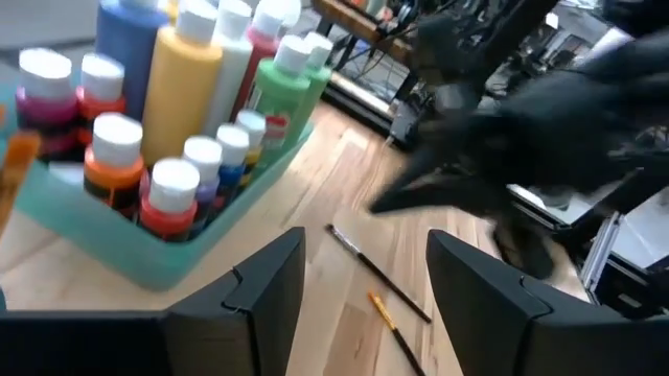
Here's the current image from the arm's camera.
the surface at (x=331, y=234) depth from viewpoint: 0.389 m
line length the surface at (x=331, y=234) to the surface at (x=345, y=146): 0.211 m
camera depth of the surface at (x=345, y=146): 0.559 m
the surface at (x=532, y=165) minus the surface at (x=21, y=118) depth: -0.033 m
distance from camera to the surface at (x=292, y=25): 0.518 m
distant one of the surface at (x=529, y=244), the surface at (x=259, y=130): The surface at (x=259, y=130)
